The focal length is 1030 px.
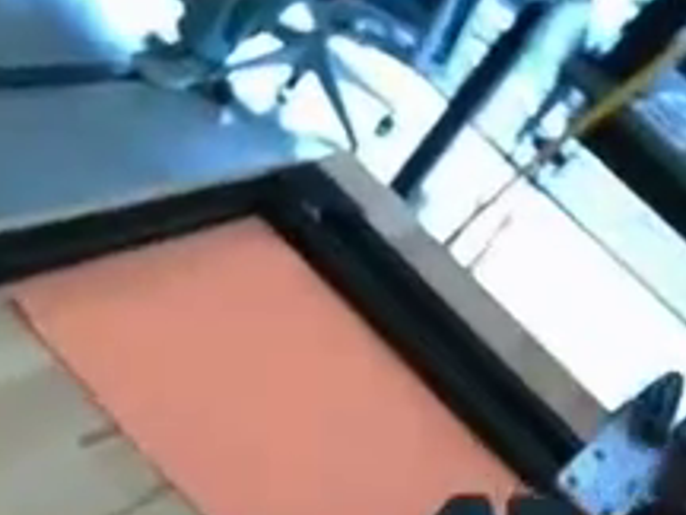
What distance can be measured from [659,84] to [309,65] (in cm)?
180.0

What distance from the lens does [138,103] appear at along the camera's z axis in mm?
2592

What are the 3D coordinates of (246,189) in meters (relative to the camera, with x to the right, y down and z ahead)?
(-0.067, -0.046, 0.732)

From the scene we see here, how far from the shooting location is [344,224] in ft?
2.513

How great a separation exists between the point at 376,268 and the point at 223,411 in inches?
8.28

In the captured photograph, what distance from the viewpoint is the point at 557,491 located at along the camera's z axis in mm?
666

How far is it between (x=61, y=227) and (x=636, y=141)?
23.66 inches

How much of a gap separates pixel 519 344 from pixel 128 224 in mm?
310

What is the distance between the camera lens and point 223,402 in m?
0.579

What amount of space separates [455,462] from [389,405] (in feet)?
0.186

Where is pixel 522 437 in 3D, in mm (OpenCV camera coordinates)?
(122, 122, 687)

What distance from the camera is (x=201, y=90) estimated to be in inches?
109.40

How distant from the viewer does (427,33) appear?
2603 mm

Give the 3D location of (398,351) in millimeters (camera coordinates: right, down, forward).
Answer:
(39, 66, 709)

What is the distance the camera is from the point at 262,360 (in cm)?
62.3

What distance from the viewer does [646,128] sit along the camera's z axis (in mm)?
999

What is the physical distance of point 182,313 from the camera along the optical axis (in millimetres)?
618

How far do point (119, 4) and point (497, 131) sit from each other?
117.7 centimetres
